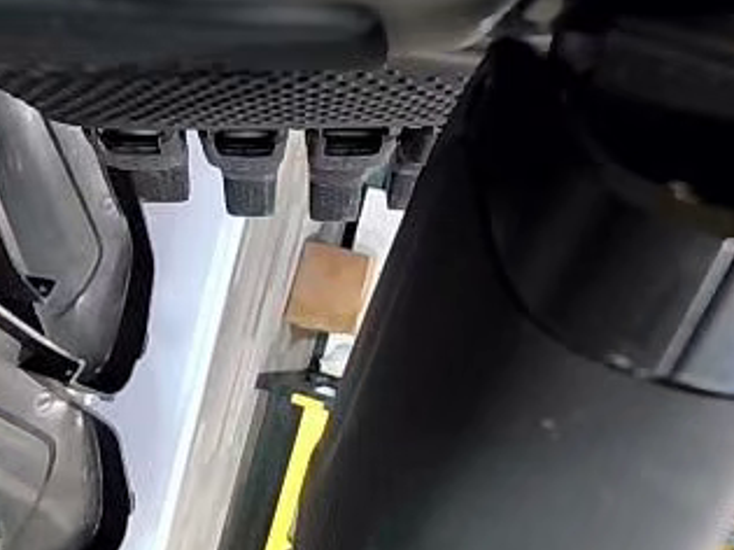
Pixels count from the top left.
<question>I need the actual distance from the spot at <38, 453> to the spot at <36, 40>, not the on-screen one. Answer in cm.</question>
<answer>About 38.9 cm</answer>
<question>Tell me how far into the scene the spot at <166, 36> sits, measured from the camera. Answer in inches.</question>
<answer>About 2.4 in</answer>
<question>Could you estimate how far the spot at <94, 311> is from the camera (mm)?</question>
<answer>About 440 mm</answer>
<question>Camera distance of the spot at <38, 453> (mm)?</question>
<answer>About 393 mm</answer>
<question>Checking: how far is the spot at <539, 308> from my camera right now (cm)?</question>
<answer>About 5.5 cm</answer>
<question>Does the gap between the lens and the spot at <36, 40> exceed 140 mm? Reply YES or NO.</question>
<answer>NO</answer>
